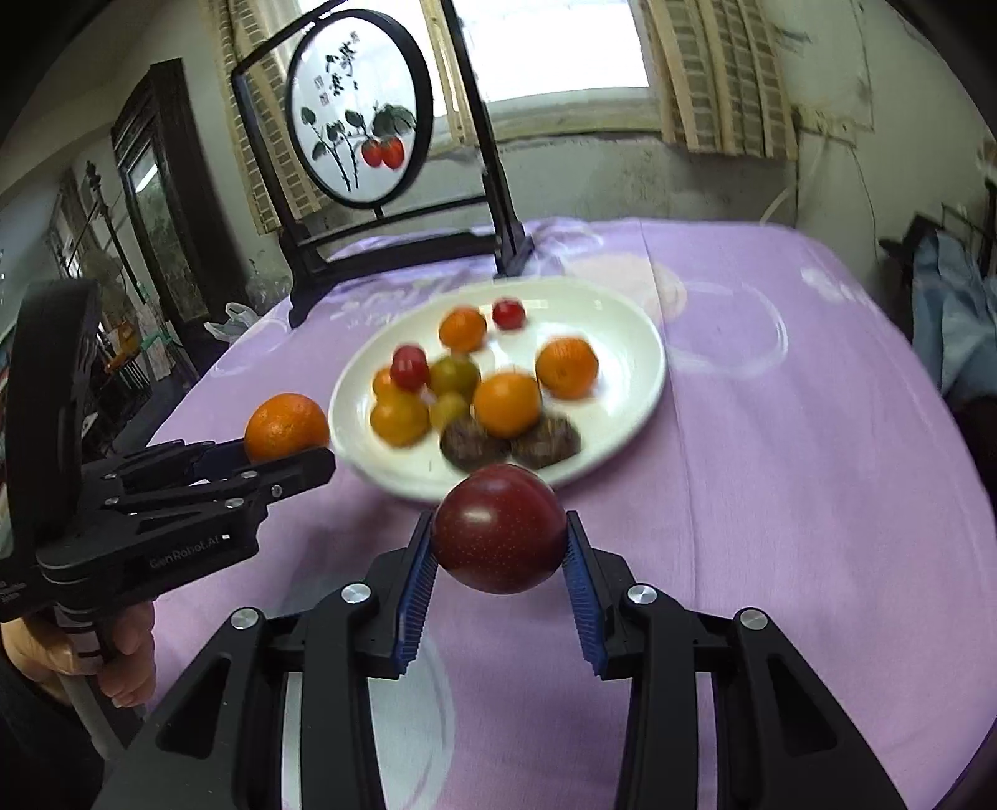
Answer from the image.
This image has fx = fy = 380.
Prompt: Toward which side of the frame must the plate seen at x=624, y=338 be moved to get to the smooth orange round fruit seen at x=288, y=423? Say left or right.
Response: left

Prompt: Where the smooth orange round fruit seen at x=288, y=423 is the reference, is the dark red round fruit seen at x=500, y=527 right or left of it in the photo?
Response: right

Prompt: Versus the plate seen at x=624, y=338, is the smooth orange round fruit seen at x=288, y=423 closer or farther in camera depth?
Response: closer

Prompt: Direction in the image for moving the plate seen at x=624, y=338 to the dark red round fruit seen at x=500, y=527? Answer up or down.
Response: down

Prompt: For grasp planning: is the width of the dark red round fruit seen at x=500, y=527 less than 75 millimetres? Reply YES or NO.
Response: YES

